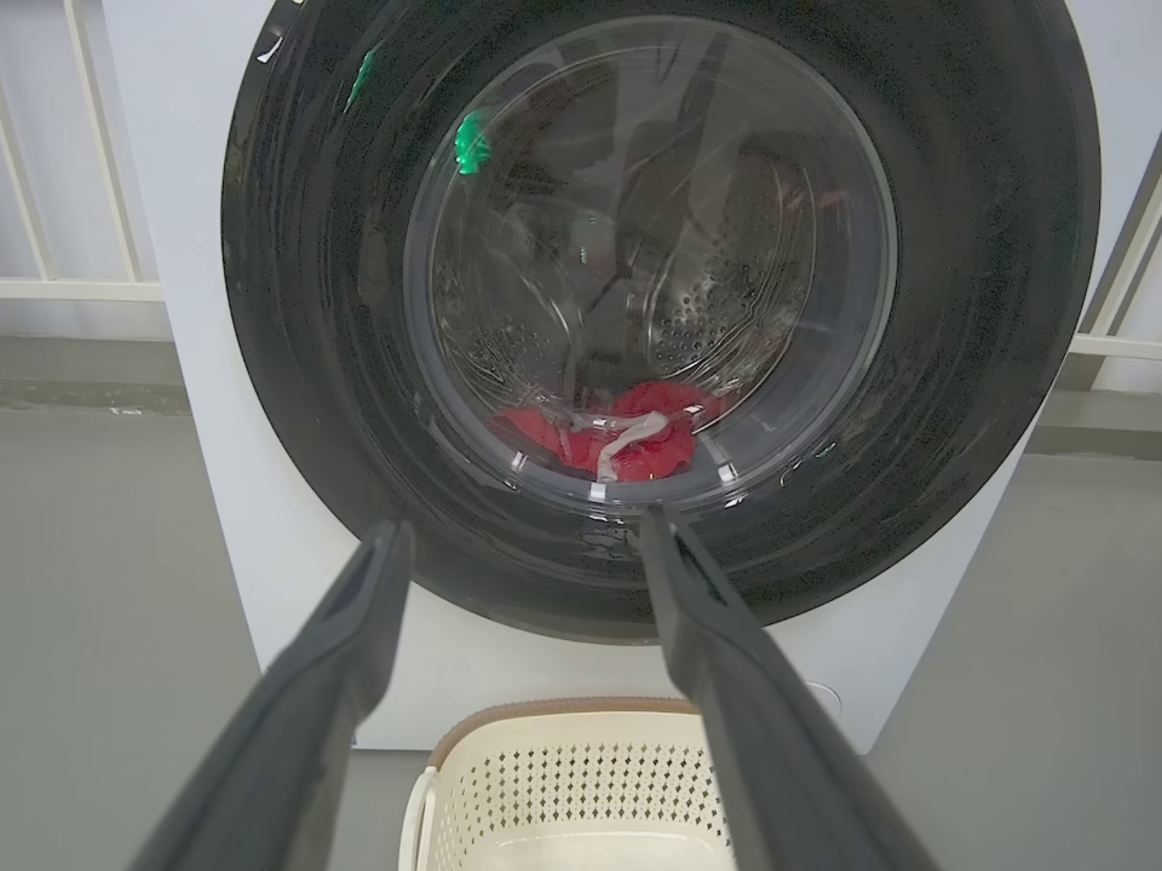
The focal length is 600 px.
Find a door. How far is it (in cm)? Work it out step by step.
Position in the image: (979, 304)
Endpoints: (234, 322), (1076, 322)
Size in the image = 1076 - 234 = 842 px
Physical size ≈ 45.2 cm
Distance from the camera = focal length · physical size / size in the image = 600 · 45.2 / 842 = 32.2 cm
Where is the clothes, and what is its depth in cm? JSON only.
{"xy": [619, 443], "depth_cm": 44.7}
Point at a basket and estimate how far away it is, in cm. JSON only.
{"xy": [556, 715], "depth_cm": 47.2}
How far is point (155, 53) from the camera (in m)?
0.280
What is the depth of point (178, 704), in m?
0.585
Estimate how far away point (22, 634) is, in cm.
64.4
